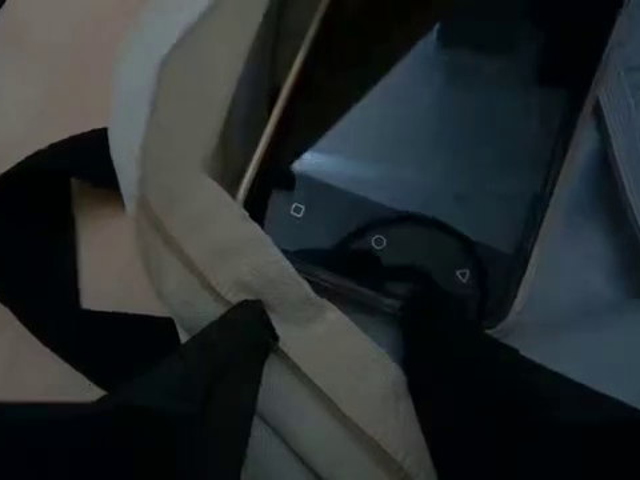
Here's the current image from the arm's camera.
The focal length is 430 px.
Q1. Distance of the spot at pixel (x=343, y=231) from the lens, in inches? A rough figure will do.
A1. 5 inches

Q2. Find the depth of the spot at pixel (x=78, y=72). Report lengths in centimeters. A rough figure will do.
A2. 15 centimeters

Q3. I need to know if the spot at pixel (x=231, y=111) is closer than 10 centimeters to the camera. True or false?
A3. False

